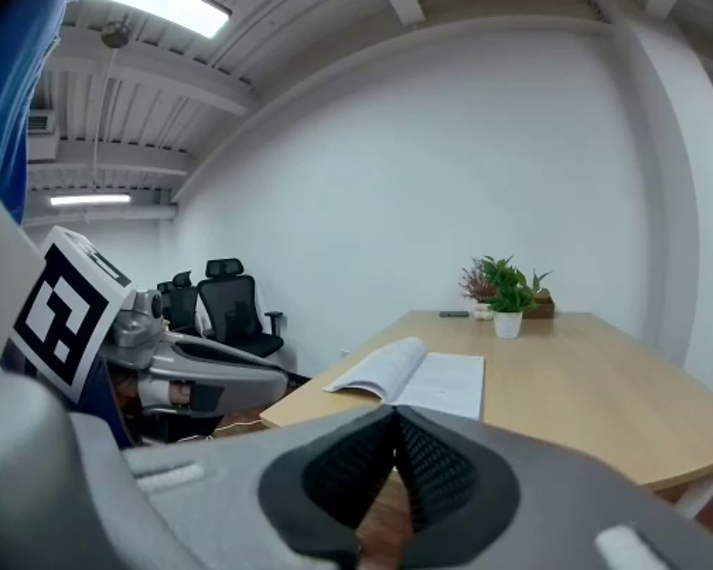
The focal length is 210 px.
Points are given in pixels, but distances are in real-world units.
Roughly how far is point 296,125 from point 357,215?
1113 mm

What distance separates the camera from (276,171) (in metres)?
1.811

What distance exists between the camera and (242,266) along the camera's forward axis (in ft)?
6.650

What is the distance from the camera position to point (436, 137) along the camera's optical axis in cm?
106.6

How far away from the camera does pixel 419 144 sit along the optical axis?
3.695 feet

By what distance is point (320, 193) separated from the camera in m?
1.558

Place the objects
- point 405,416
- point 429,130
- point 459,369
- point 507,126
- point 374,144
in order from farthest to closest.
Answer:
point 374,144 > point 429,130 > point 507,126 > point 459,369 > point 405,416

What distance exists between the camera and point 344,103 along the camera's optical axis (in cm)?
137.9

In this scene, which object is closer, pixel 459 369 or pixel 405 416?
pixel 405 416

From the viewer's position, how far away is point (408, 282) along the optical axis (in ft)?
4.120

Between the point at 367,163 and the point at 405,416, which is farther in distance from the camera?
the point at 367,163

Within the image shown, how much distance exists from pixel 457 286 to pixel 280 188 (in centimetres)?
164.5

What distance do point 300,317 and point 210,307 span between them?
2.815ft

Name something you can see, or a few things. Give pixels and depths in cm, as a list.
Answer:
- book (416, 372): 47.6 cm

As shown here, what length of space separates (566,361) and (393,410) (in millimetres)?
619

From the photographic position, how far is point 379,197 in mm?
1303

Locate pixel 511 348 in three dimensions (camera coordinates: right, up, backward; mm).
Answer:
(469, -194, -526)

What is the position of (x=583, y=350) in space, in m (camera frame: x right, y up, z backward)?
(0.669, -0.189, -0.400)
